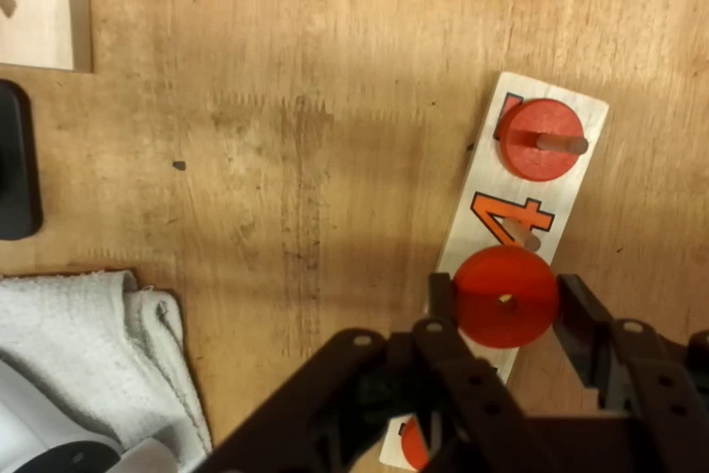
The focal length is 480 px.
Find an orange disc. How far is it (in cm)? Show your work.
Location: (505, 280)
Edges: (503, 245), (509, 347)
Apparent size = √((509 − 503)² + (347 − 245)²) = 102 px
True size ≈ 3.6 cm
Distance = focal length × true size / apparent size = 480 × 3.6 / 102 = 16.9 cm
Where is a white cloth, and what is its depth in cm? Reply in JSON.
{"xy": [88, 330], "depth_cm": 23.5}
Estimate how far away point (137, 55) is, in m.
0.223
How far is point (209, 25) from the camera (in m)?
0.220
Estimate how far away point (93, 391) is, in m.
0.254
